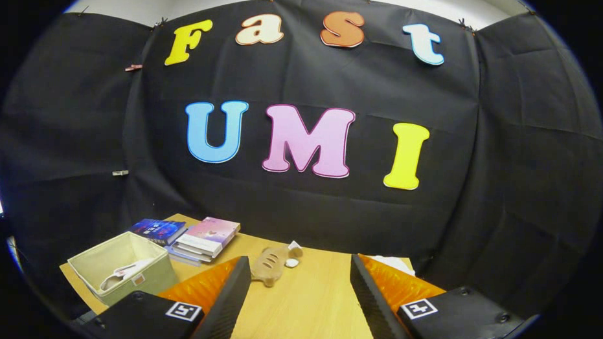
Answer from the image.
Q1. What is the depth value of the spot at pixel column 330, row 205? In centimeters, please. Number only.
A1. 87.9

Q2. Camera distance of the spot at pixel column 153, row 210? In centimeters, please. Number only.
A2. 106.0

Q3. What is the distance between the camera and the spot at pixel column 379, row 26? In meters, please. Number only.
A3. 0.699

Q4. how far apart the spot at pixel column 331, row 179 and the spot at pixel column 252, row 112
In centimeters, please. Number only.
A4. 46.3

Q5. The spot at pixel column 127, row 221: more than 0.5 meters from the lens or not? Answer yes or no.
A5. yes

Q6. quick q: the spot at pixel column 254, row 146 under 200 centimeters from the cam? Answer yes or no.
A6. yes

